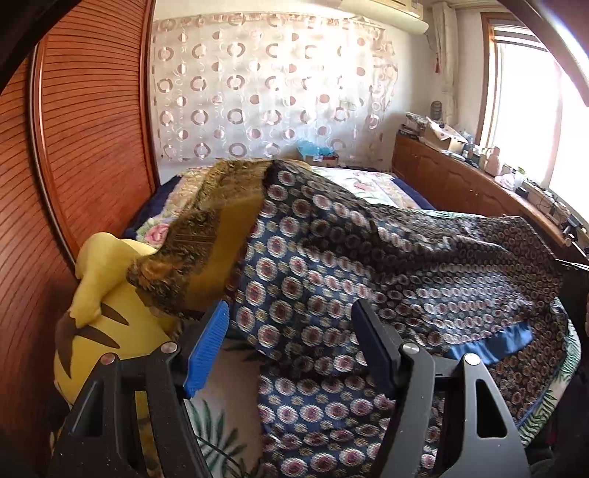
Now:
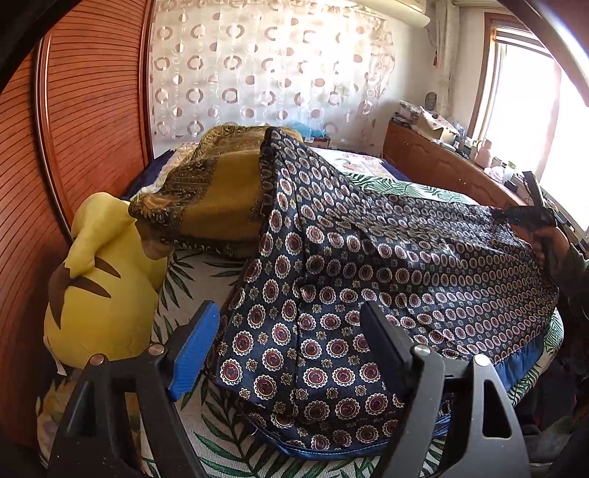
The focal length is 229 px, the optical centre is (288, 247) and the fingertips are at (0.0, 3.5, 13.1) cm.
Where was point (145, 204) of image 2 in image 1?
[143, 273]
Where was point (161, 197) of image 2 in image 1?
[160, 260]
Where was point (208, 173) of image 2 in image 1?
[211, 229]
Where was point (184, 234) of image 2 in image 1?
[189, 308]
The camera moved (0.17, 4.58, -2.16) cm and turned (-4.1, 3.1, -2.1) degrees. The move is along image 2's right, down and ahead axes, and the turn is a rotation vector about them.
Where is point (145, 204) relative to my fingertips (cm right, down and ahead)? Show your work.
In image 1: (143, 273)
Lens distortion: too large to triangulate
Depth by eye ~ 17.9 cm
Right of the camera ~ -13.3 cm
Down from the camera ~ -4.0 cm
Offset = (right, down, depth) - fingertips = (-13.3, -4.0, 17.9) - (0.0, 3.5, 13.1) = (-13.3, -7.5, 4.8) cm
Between the fingers? no
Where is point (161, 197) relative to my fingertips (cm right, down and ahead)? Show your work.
In image 1: (160, 260)
Lens distortion: too large to triangulate
Depth by eye ~ 20.0 cm
Right of the camera ~ -12.8 cm
Down from the camera ~ -5.1 cm
Offset = (right, down, depth) - fingertips = (-12.8, -5.1, 20.0) - (0.0, 3.5, 13.1) = (-12.8, -8.6, 6.9) cm
Between the fingers? no
